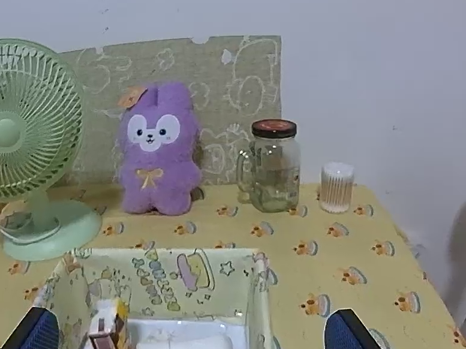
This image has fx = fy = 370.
Q1. Where, right or left, would the purple plush bunny be in a top-bottom flipped copy of the picture?
A1. left

Q2. Cropping away the half of the image without the purple plush bunny, which half would be kept, left or right?
A2. left

